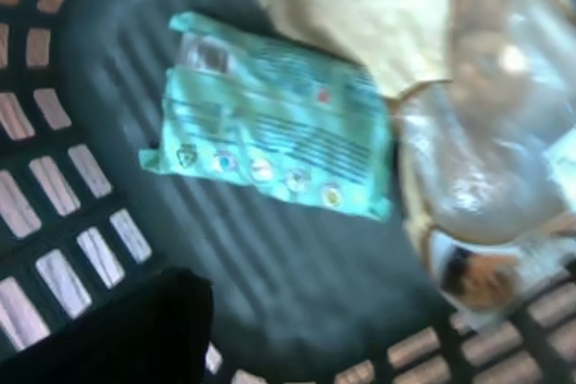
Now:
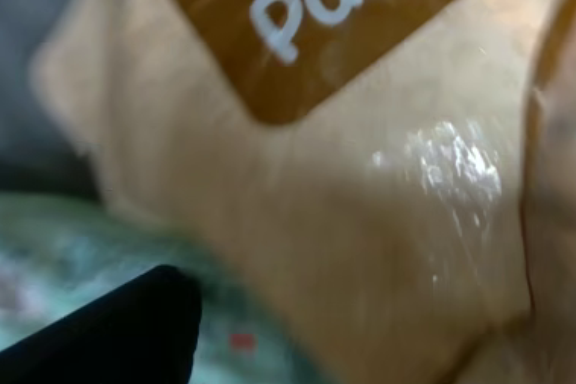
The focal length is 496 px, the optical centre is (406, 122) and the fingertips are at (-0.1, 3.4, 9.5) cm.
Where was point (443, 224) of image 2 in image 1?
[419, 34]
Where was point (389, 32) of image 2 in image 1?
out of view
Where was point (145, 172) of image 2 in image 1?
[305, 5]
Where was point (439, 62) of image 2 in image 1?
out of view
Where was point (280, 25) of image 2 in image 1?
out of view
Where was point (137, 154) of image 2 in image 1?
out of view
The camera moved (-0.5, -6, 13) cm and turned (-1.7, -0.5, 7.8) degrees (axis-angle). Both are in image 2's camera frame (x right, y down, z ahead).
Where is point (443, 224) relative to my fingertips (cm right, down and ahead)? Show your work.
Same point in image 1: (419, 34)
Lens distortion: small
Without the rotation = (419, 34) rotated by (1.7, 0.5, -7.8) degrees = (410, 18)
Parallax in y = 18 − 224 = -206 px
Pixels from centre = 18 − 122 = -104 px
Depth = (focal length × move down − pixels from centre × move ahead) ÷ parallax = (496 × (-6) − (-104) × 13) ÷ (-206) = (-2976 − (-1352)) ÷ (-206) = -1624 ÷ (-206) = 7.9 cm
Right of the camera = (x − centre x) × depth ÷ focal length = (443 − 406) × 7.9 ÷ 496 = 0.6 cm
Down from the camera = (y − centre y) × depth ÷ focal length = (224 − 122) × 7.9 ÷ 496 = 1.6 cm
From the fingertips = (right, down, depth) − fingertips = (0.6, 1.6, 7.9) − (-0.1, 3.4, 9.5) = (0.7, -1.8, -1.6) cm
Between the fingers? no
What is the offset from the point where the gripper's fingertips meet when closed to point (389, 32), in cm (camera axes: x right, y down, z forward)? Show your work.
Same point in image 1: out of view, so can't triangulate
Estimated depth ≈ 7.6 cm
Right of the camera = (x − centre x) × depth ÷ focal length = (389 − 406) × 7.6 ÷ 496 = -0.3 cm
Down from the camera = (y − centre y) × depth ÷ focal length = (32 − 122) × 7.6 ÷ 496 = -1.4 cm
From the fingertips = (right, down, depth) − fingertips = (-0.3, -1.4, 7.6) − (-0.1, 3.4, 9.5) = (-0.2, -4.8, -1.9) cm
Between the fingers? no
